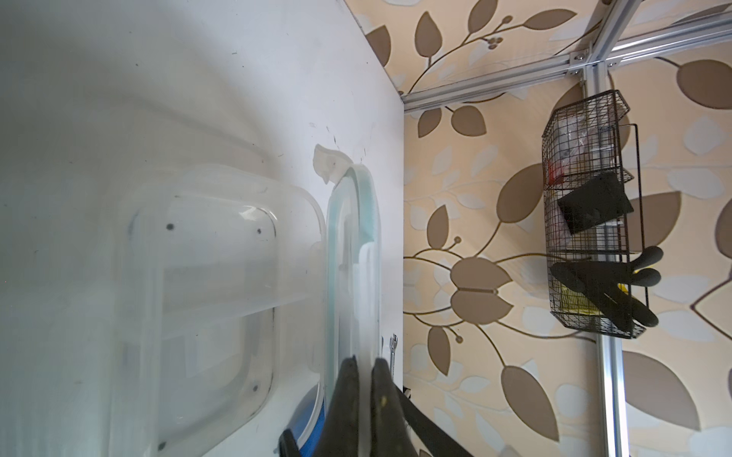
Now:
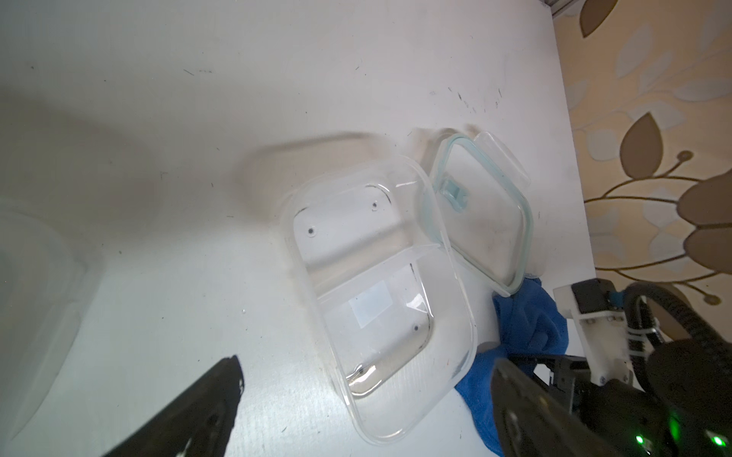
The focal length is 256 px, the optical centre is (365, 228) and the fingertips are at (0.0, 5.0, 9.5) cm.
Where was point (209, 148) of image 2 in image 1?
out of view
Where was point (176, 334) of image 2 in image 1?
out of view
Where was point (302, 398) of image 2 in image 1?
out of view
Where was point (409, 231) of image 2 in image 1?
[285, 274]
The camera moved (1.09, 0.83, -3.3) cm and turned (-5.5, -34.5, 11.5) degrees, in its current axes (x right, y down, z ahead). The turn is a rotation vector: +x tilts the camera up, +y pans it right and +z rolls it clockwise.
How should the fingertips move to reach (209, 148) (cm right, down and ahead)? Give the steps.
Match in image 1: out of view, so can't triangulate
Estimated depth ≈ 19.9 cm
Right of the camera ≈ -12.1 cm
Down from the camera ≈ -5.8 cm
Offset = (right, down, depth) - fingertips = (-12.1, -5.8, 19.9) - (0.0, 5.0, 9.5) = (-12.1, -10.8, 10.4) cm
Between the fingers? no
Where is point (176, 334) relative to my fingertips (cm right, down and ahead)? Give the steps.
Match in image 1: out of view, so can't triangulate
Estimated depth ≈ 17.8 cm
Right of the camera ≈ -13.2 cm
Down from the camera ≈ 6.9 cm
Offset = (right, down, depth) - fingertips = (-13.2, 6.9, 17.8) - (0.0, 5.0, 9.5) = (-13.2, 1.9, 8.3) cm
Between the fingers? no
